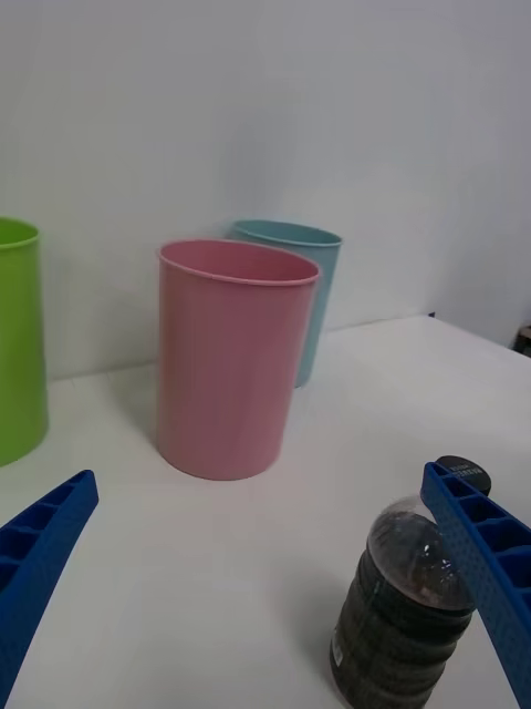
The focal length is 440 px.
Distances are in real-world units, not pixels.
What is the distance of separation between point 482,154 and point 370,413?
69.1 centimetres

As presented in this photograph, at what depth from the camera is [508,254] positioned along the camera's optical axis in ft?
3.986

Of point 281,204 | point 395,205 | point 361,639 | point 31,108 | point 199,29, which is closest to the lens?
point 361,639

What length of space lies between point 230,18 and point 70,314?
1.394 feet

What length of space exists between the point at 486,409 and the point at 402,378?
0.141 metres

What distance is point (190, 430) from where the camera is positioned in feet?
1.465

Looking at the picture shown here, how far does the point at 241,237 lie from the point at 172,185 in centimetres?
11.6

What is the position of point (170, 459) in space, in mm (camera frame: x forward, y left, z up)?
(480, 103, -113)

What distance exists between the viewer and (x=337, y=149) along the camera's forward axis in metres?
0.715

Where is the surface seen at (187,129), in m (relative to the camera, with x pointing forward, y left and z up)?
(0.563, 0.100, 0.296)

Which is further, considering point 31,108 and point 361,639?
point 31,108

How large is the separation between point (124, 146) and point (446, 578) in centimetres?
55.0

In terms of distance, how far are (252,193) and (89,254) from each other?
26.0cm

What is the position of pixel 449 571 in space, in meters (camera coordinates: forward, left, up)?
(0.227, -0.098, -0.113)

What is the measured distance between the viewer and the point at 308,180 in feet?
2.332

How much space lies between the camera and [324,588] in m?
0.364

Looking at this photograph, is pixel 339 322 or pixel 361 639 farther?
pixel 339 322

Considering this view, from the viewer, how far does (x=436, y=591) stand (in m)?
0.228

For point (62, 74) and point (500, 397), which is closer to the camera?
point (62, 74)

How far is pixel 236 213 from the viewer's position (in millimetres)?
662

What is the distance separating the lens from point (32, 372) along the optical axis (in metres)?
0.447

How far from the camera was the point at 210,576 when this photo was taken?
36.4cm

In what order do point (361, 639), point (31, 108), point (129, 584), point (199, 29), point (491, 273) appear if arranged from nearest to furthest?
1. point (361, 639)
2. point (129, 584)
3. point (31, 108)
4. point (199, 29)
5. point (491, 273)
